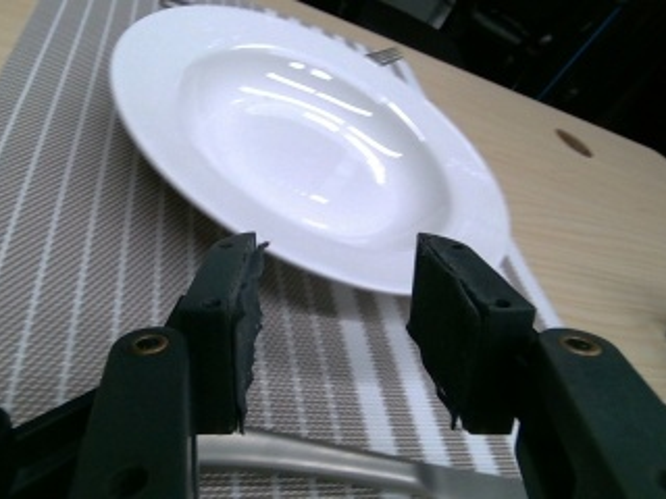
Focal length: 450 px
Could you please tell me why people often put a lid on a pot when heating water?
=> A lid keeps heat in, so the water boils faster.
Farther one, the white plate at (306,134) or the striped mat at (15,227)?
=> The white plate
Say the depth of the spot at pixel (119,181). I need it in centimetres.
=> 18.8 centimeters
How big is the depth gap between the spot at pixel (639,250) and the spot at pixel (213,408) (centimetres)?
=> 32.6 centimeters
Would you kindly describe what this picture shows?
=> A shiny white plate rests on a grey and white striped mat on a light wooden table, with metal cutlery nearby and two dark gripper fingers in front.
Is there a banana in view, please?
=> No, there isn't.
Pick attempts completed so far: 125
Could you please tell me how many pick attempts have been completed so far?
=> So far, 125 pick attempts have been completed.
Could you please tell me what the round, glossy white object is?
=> It is a white plate with a deep centre.
